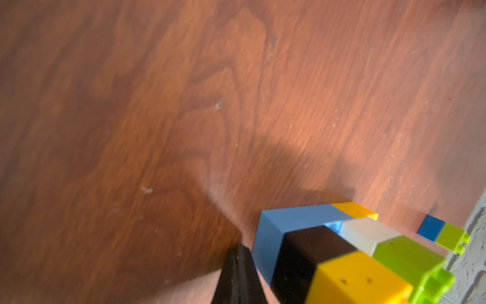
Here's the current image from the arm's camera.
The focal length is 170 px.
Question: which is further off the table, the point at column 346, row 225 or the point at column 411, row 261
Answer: the point at column 411, row 261

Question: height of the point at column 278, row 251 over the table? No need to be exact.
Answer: about 16 millimetres

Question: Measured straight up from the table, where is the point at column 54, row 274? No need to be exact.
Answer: about 0 millimetres

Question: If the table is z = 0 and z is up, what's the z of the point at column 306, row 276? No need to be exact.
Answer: about 32 millimetres

